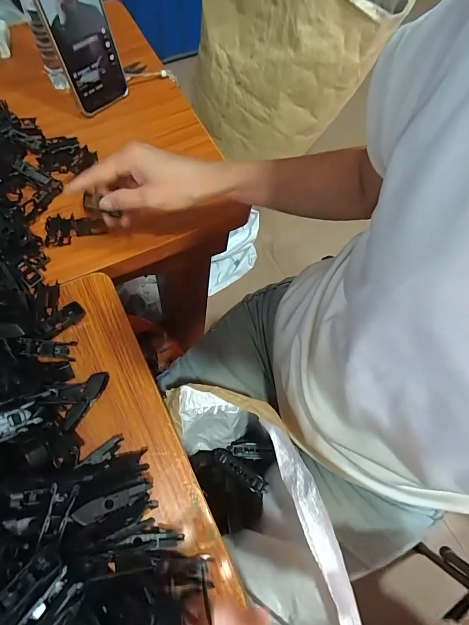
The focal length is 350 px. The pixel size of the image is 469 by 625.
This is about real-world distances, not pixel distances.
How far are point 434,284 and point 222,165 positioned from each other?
21.5cm

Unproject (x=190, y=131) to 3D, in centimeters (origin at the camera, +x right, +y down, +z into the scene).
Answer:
(-6.5, -25.1, 48.7)

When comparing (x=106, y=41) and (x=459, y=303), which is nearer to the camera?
(x=459, y=303)

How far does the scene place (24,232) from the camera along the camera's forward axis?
35.8 cm

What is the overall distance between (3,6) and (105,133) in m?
1.603

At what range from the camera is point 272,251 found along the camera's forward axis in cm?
106.9

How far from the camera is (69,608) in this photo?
8.78 inches

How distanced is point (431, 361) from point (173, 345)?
0.691 meters

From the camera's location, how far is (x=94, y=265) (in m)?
0.391

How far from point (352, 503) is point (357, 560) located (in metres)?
0.063

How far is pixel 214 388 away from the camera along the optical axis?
1.115ft

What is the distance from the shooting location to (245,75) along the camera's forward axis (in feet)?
2.465

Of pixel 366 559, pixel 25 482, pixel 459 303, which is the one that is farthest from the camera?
pixel 366 559

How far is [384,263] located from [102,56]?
1.523ft

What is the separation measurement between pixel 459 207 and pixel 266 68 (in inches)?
28.43

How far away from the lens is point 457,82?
0.195 metres

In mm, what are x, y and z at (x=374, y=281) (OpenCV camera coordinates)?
(84, -19, 231)

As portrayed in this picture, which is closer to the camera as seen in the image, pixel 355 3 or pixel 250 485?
pixel 250 485

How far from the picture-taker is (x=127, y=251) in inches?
15.81

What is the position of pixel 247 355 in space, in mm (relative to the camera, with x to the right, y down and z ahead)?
(13, 58, 477)

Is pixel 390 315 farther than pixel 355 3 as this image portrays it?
No

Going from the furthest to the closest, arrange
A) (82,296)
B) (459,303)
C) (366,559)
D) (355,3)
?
1. (355,3)
2. (366,559)
3. (82,296)
4. (459,303)

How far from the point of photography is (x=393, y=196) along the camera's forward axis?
228 millimetres
